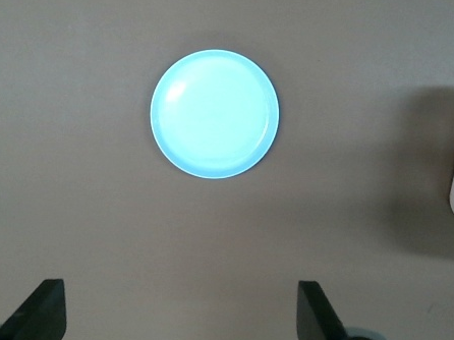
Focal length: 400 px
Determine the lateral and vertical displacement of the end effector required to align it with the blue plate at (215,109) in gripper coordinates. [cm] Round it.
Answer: Move the gripper 2 cm right and 9 cm up.
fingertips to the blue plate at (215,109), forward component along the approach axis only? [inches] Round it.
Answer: Estimated 17 in.
